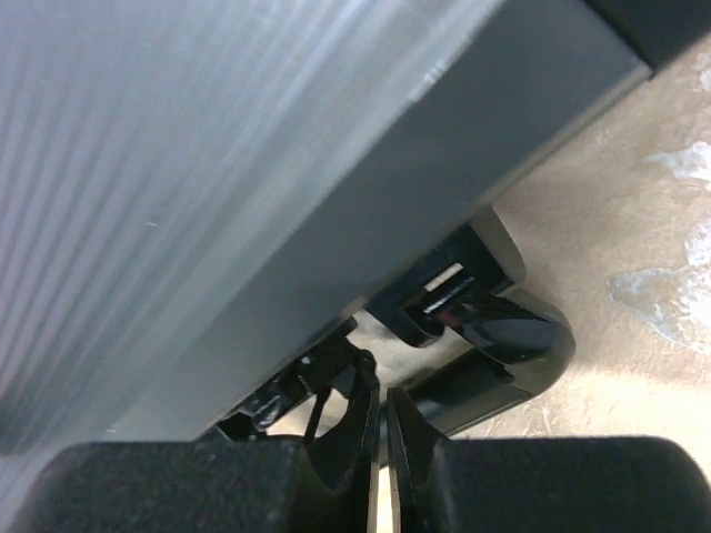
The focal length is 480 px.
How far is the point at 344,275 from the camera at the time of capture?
0.218 ft

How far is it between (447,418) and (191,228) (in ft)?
0.379

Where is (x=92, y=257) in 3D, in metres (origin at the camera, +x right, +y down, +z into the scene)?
(-0.046, -0.002, 0.087)

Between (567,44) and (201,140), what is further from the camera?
(201,140)

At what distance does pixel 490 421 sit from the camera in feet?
0.564

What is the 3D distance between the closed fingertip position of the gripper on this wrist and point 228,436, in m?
0.064

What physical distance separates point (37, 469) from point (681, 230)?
188 mm

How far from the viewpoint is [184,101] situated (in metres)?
0.064

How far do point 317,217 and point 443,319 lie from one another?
69 millimetres

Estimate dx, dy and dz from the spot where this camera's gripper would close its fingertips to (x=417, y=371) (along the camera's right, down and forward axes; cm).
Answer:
(1.5, 0.2, 3.6)

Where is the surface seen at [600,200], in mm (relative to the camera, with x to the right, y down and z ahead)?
(69, -19, 131)

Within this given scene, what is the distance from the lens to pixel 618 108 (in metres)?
0.122

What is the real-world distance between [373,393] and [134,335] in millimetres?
62

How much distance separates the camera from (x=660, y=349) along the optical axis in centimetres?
13.4

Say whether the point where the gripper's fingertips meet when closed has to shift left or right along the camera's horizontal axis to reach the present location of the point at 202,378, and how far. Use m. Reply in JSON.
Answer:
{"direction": "left", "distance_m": 0.035}

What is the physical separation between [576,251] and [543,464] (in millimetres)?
120

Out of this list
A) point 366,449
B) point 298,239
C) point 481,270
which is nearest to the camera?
point 298,239

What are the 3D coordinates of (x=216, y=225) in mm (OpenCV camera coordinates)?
(-19, -6, 68)

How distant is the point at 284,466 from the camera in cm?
3.3

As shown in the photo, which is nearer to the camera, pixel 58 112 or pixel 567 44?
pixel 567 44

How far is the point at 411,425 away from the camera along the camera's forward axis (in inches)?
3.90

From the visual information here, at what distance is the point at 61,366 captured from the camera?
0.108 m

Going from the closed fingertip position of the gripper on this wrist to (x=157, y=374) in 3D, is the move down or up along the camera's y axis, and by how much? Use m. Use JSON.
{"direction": "up", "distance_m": 0.019}

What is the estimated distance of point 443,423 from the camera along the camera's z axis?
0.521 ft

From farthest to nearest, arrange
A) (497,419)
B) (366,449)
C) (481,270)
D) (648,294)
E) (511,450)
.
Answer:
1. (497,419)
2. (648,294)
3. (481,270)
4. (366,449)
5. (511,450)
